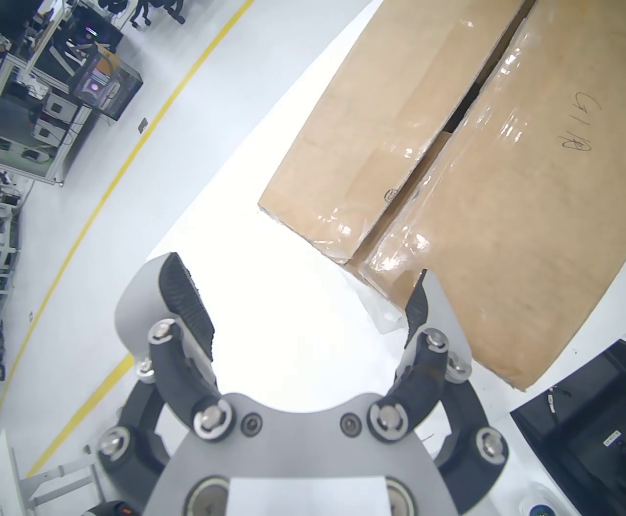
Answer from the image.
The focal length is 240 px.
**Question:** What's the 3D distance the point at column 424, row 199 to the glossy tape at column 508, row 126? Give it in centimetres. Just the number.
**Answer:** 7.1

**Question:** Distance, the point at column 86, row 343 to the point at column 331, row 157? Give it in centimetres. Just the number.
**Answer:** 253.7

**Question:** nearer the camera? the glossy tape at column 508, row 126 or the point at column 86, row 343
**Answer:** glossy tape at column 508, row 126

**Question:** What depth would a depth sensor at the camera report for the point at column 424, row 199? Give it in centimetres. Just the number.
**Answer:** 14.2

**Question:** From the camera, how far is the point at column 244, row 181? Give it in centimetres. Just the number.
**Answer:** 46.1

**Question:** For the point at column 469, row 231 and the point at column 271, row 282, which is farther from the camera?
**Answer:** point at column 271, row 282

